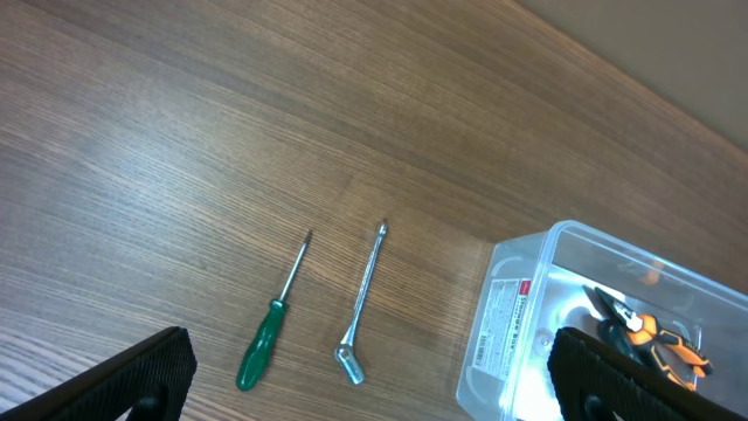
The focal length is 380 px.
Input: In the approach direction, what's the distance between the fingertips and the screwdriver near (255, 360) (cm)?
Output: 15 cm.
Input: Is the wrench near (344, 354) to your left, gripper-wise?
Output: Yes.
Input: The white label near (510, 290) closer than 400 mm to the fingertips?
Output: Yes.
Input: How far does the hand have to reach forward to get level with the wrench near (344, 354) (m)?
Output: 0.17 m.
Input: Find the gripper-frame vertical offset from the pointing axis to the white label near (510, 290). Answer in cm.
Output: 13 cm down.
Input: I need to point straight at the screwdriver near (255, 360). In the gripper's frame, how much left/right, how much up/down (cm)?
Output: 10 cm left / 17 cm down.
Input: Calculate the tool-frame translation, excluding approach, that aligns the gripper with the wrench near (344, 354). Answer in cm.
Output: 3 cm left / 18 cm down.
